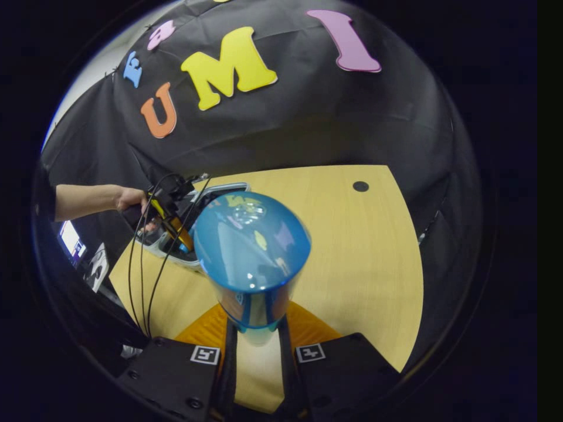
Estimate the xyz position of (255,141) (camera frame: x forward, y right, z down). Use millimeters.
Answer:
(737, -93, -323)

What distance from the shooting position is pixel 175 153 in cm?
87.5

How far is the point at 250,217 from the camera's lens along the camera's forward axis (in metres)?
0.066

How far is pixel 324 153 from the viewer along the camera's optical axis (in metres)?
0.716

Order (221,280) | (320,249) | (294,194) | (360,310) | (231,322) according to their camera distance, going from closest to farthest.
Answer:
(221,280), (231,322), (360,310), (320,249), (294,194)

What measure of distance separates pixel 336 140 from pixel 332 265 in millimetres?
517

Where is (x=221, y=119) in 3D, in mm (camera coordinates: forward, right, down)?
(677, -223, -431)

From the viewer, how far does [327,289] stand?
0.356m

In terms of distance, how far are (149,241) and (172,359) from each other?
53.4 cm

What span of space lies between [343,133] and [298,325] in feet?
2.344

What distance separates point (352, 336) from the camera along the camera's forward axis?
0.075 m

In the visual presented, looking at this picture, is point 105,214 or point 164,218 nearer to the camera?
point 164,218

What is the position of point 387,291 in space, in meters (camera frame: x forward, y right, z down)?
(0.316, 0.223, 0.171)

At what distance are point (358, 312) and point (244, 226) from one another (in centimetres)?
35.5

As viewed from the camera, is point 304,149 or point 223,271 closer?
point 223,271

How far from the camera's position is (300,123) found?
2.132 ft

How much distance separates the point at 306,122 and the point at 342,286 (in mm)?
611

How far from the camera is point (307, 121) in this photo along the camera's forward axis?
0.637 m

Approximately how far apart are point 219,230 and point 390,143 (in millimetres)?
772

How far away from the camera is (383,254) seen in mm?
388

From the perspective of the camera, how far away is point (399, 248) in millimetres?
385

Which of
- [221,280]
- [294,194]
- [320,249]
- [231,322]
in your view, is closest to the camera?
[221,280]

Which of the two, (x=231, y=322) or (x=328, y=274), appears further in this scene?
(x=328, y=274)
